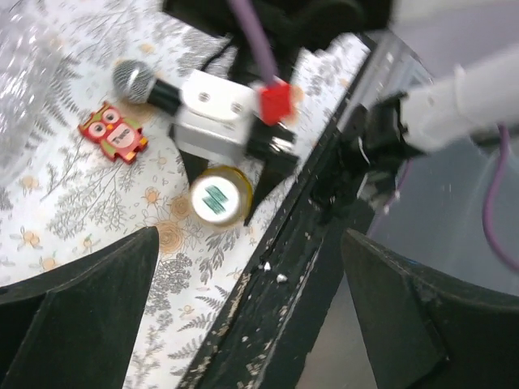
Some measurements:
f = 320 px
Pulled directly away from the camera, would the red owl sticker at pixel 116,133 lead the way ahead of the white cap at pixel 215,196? yes
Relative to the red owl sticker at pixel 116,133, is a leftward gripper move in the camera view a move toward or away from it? toward
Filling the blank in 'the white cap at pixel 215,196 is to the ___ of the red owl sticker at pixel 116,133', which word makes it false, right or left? left
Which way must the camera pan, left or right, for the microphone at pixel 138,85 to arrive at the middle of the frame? left
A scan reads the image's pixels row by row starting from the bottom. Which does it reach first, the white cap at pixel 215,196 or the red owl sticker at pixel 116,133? the white cap
